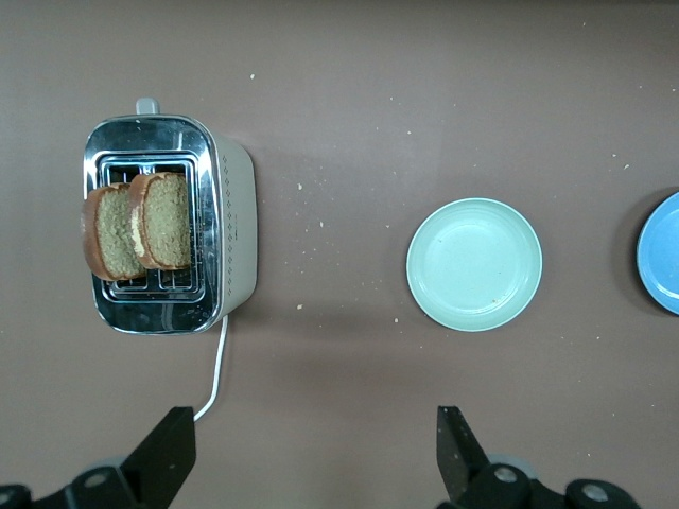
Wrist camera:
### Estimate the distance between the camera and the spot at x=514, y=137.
608 millimeters

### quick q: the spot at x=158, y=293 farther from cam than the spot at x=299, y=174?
no

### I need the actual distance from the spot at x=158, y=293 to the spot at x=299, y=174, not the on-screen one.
272 millimeters

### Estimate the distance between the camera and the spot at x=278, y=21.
604 millimeters

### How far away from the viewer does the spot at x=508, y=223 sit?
609 millimeters

